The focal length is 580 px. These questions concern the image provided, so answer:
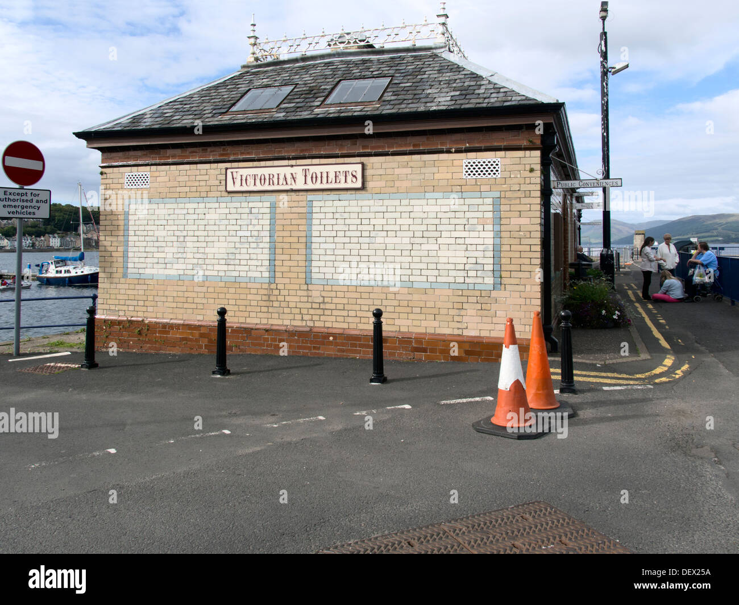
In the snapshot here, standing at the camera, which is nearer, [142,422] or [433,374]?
[142,422]

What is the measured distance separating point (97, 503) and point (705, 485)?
4.50 meters

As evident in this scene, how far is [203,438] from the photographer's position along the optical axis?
5.69m

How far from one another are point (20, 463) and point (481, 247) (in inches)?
259

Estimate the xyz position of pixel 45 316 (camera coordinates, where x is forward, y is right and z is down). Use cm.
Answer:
(3716, -2090, 92)

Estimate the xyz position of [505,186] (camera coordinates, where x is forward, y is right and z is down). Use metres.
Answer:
(8.83, 2.08, -1.78)

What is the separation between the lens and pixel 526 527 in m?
3.71

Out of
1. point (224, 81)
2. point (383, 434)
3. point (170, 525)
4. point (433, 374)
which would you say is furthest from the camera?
point (224, 81)

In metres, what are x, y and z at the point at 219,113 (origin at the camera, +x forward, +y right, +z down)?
(10.60, -2.76, -3.48)

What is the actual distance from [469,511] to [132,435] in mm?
3592

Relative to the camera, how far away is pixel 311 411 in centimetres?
656

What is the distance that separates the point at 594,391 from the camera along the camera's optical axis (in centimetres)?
710

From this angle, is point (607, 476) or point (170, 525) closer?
point (170, 525)

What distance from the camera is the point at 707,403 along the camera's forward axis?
6586 millimetres

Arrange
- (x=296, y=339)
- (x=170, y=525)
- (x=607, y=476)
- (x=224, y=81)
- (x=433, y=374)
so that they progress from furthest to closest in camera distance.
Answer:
1. (x=224, y=81)
2. (x=296, y=339)
3. (x=433, y=374)
4. (x=607, y=476)
5. (x=170, y=525)

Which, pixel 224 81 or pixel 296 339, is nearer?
pixel 296 339

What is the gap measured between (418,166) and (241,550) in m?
6.99

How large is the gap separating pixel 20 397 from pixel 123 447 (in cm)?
296

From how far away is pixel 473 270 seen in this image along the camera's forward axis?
8992mm

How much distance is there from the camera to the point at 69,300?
5634cm

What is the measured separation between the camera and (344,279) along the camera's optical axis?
31.7 ft

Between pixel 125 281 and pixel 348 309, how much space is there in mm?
4490

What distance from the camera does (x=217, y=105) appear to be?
1089 cm
